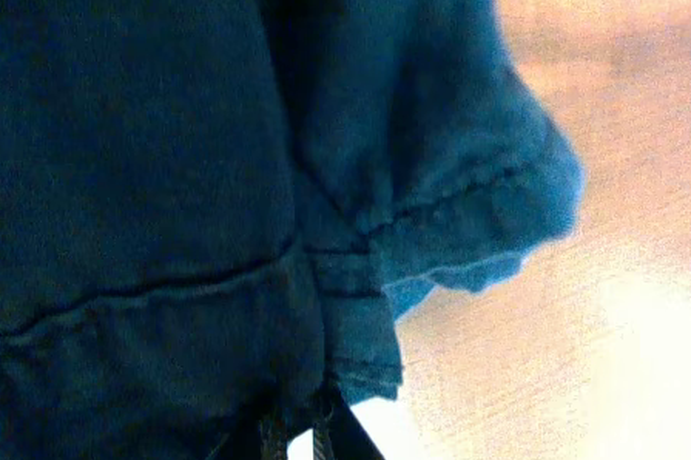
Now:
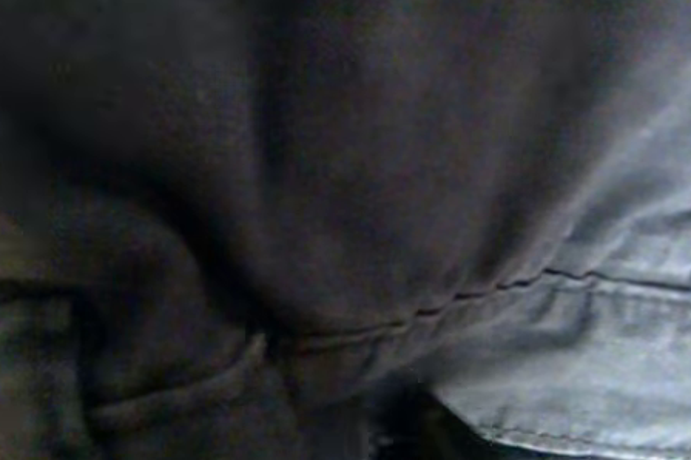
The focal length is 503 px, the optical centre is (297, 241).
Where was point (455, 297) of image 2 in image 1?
out of view
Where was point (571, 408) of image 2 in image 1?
out of view
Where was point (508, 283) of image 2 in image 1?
out of view
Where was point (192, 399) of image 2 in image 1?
moved
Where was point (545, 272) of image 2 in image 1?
out of view
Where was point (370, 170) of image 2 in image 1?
out of view
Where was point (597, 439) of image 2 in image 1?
out of view
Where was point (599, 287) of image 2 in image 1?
out of view
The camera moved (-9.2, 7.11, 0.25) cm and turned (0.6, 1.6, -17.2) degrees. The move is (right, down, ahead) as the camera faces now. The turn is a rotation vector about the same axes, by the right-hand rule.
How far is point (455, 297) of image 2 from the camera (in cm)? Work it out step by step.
Match in image 1: out of view, so can't triangulate
Estimated depth ≈ 10.5 cm
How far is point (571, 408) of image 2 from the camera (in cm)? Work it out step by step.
Match in image 1: out of view, so can't triangulate
Estimated depth ≈ 12.3 cm
